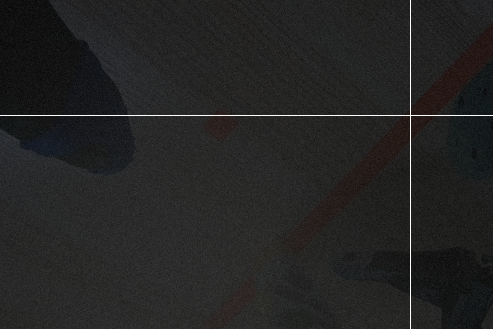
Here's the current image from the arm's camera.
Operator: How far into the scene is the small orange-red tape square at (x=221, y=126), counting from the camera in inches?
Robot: about 12.5 inches
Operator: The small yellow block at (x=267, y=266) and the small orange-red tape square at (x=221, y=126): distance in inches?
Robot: about 4.7 inches
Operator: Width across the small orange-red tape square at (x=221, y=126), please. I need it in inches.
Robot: about 0.8 inches
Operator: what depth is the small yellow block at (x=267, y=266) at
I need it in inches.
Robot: about 13.4 inches
